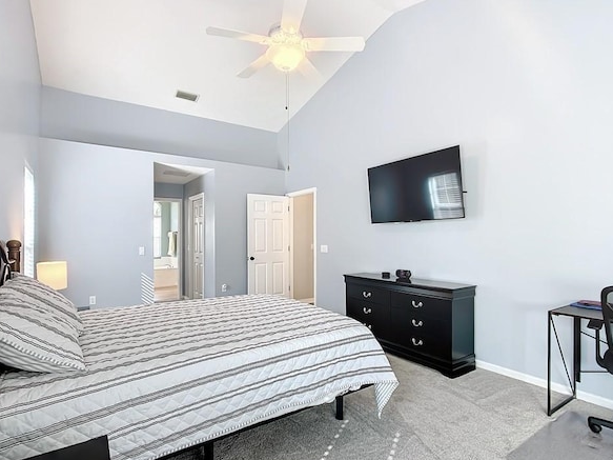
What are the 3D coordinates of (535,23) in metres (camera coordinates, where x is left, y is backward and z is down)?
(-1.96, -3.00, -1.76)

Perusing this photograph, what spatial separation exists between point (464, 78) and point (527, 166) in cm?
115

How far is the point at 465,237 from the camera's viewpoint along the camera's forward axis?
3.55 meters

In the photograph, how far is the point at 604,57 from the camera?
2.66 metres

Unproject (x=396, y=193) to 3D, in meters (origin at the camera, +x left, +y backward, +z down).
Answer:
(-1.07, -4.08, -0.43)

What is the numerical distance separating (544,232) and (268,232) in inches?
164

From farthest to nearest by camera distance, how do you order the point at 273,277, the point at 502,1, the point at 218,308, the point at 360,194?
1. the point at 273,277
2. the point at 360,194
3. the point at 502,1
4. the point at 218,308

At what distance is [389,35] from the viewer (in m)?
4.30

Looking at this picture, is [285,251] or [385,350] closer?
[385,350]

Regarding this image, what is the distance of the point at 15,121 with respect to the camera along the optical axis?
2.77 metres

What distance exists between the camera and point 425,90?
3913 mm

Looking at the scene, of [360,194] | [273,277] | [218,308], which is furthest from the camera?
[273,277]

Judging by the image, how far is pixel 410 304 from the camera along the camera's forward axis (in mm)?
3486

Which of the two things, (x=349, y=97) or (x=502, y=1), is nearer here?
(x=502, y=1)

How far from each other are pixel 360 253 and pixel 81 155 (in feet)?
13.1

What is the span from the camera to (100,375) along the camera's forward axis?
144cm

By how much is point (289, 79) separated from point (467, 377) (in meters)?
4.65

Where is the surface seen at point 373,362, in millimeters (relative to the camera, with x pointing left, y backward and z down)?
(-444, -2257, 876)

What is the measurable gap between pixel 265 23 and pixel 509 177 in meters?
3.25

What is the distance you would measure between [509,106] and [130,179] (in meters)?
4.71

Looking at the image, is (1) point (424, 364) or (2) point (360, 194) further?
(2) point (360, 194)

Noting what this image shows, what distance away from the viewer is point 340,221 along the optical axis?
515 cm

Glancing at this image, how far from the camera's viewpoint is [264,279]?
604cm
